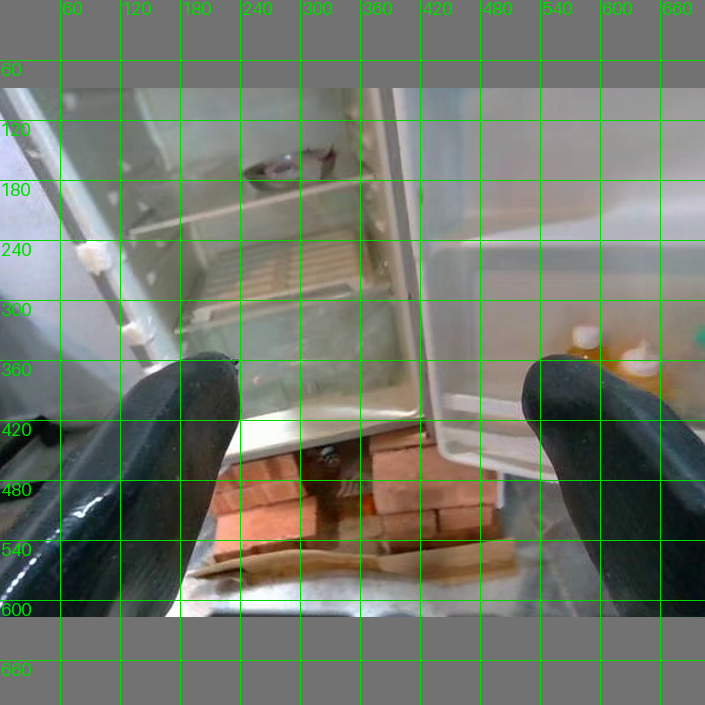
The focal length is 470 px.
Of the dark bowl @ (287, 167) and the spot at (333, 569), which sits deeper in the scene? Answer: the spot at (333, 569)
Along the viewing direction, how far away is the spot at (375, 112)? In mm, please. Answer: 536 mm
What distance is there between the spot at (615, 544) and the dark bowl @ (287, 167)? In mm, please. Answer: 706 mm
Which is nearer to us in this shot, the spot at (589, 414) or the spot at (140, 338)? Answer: the spot at (589, 414)
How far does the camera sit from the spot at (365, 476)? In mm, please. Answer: 1010 mm
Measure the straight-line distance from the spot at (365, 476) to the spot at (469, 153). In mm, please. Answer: 710 mm
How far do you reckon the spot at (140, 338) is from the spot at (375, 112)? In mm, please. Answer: 445 mm
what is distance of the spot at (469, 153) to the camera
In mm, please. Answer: 495 mm
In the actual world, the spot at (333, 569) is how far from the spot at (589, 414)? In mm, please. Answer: 874 mm
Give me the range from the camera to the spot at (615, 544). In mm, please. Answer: 74 mm
